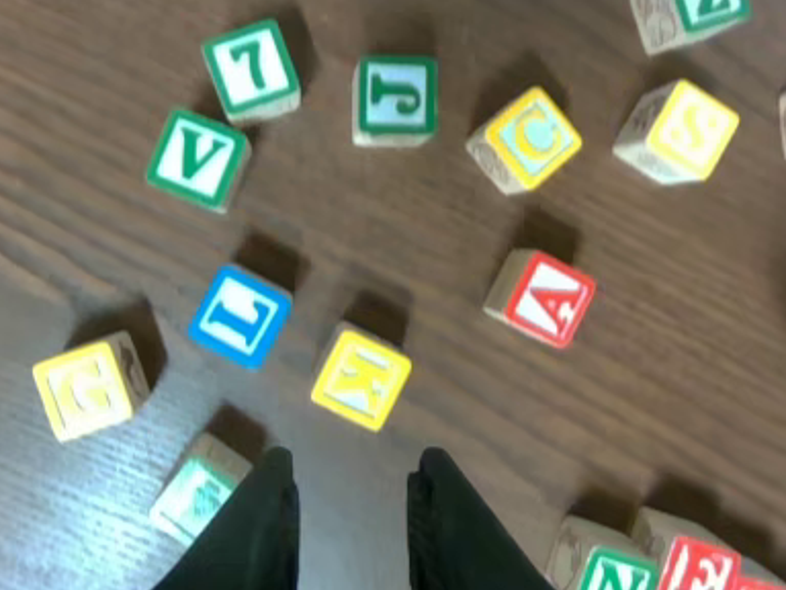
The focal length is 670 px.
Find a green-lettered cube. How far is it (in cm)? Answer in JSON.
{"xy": [396, 78], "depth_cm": 25.4}
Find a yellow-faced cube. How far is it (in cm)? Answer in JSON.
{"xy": [365, 369], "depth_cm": 25.5}
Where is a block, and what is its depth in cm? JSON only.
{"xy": [522, 144], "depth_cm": 25.8}
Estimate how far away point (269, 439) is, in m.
0.282
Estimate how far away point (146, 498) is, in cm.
27.9
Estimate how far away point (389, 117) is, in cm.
25.4
